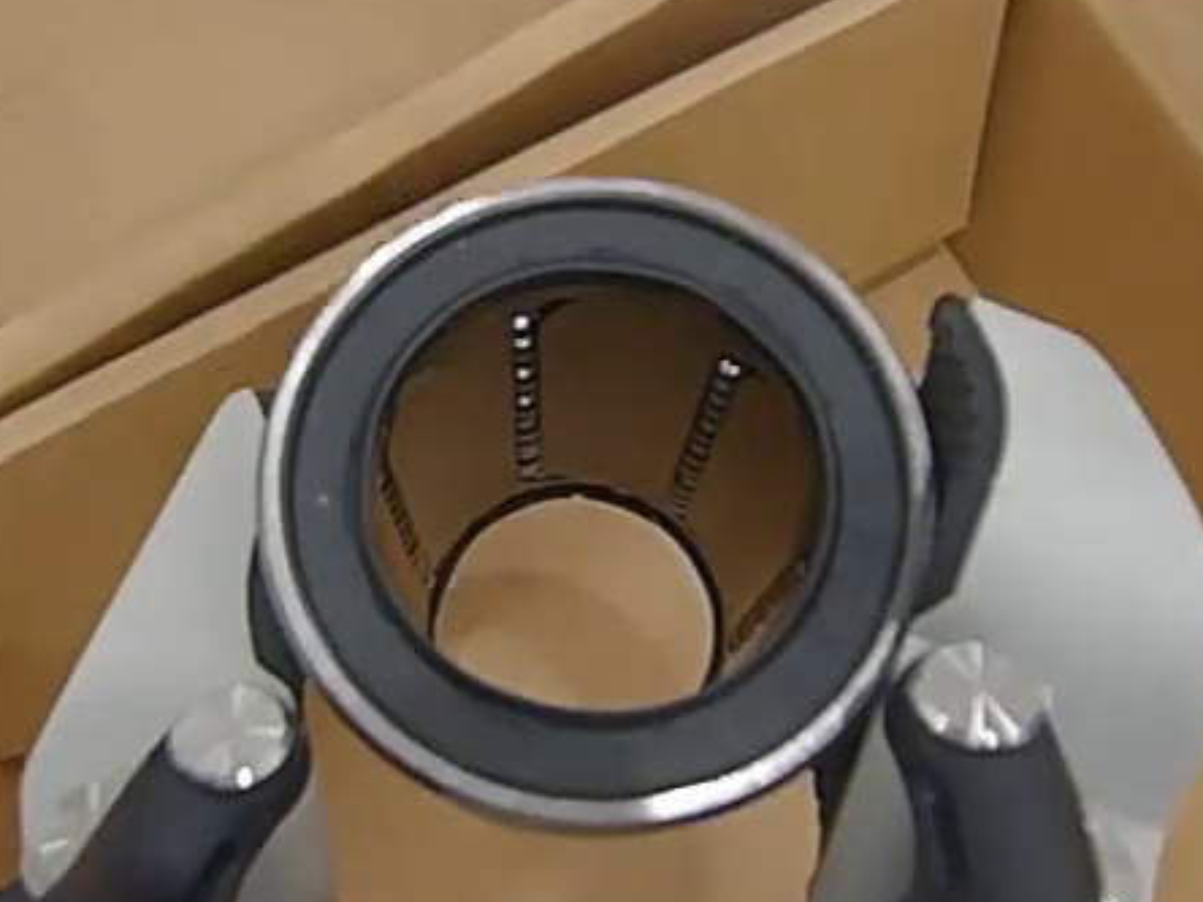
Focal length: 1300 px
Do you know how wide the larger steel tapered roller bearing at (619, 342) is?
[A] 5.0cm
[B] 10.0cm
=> A
